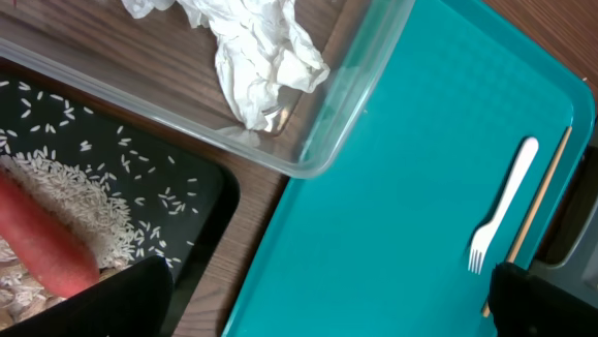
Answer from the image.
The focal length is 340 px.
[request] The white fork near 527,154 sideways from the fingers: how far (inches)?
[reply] Probably 8.4 inches to the right.
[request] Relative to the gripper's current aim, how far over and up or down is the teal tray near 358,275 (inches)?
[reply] 1.1 inches to the right and 7.0 inches down, then it's aligned.
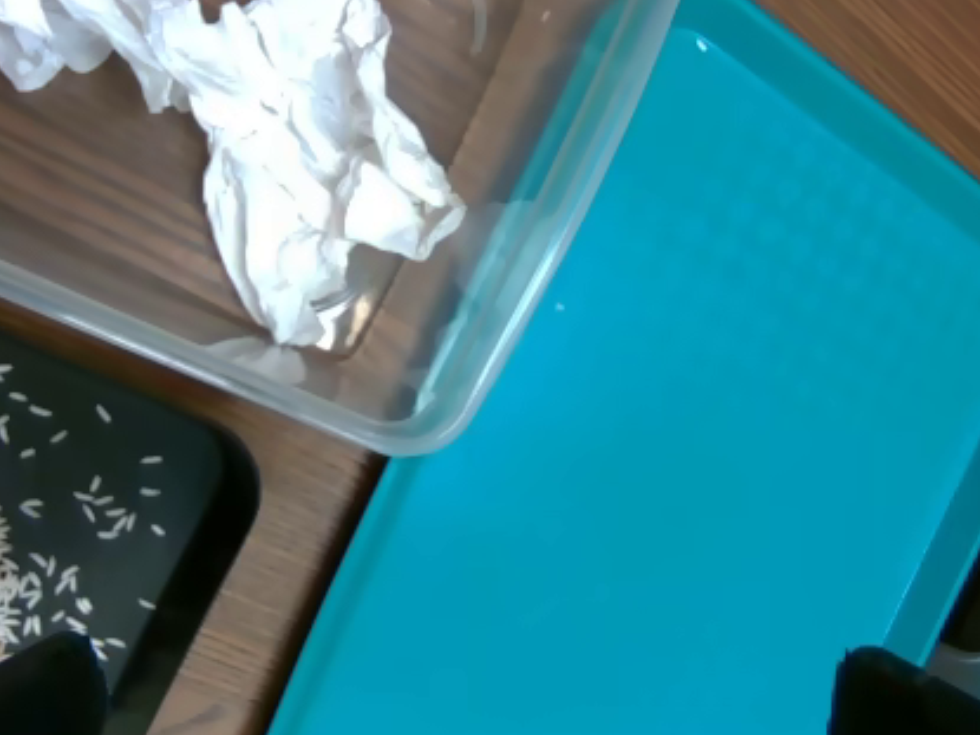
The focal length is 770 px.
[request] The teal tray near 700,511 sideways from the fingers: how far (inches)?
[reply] Probably 4.1 inches to the right.
